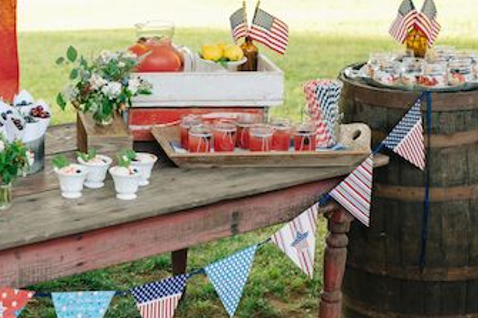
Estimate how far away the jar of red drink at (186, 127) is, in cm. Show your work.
Edge pixels: (200, 116), (182, 146)
Actual size ≈ 14.1 cm
Apparent size = √((200 - 182)² + (146 - 116)²) = 35 px
Focal length ≈ 1010 px
Distance from the camera = focal length · actual size / apparent size = 1010 · 14.1 / 35 = 406.9 cm
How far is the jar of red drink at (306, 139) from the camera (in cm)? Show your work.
Edge pixels: (304, 122), (304, 151)
Actual size ≈ 11.7 cm
Apparent size = 151 - 122 = 29 px
Distance from the camera = focal length · actual size / apparent size = 1010 · 11.7 / 29 = 407.5 cm
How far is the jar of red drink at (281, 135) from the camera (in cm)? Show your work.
Edge pixels: (282, 119), (282, 151)
Actual size ≈ 12.9 cm
Apparent size = 151 - 119 = 32 px
Distance from the camera = focal length · actual size / apparent size = 1010 · 12.9 / 32 = 407.2 cm
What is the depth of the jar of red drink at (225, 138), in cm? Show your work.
Edge pixels: (224, 121), (224, 152)
Actual size ≈ 12.4 cm
Apparent size = 152 - 121 = 31 px
Distance from the camera = focal length · actual size / apparent size = 1010 · 12.4 / 31 = 404.0 cm
